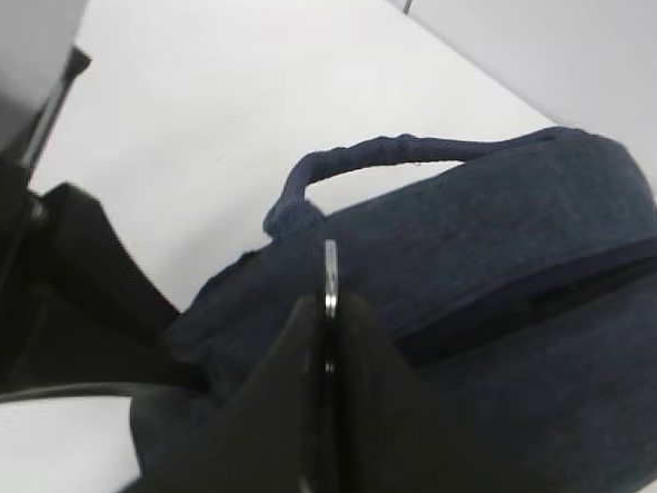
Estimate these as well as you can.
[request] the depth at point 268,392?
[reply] 3.2 inches
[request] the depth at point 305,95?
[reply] 18.8 inches
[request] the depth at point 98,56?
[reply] 18.4 inches
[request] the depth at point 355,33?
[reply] 21.3 inches
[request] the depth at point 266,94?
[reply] 18.5 inches
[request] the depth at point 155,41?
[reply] 19.1 inches
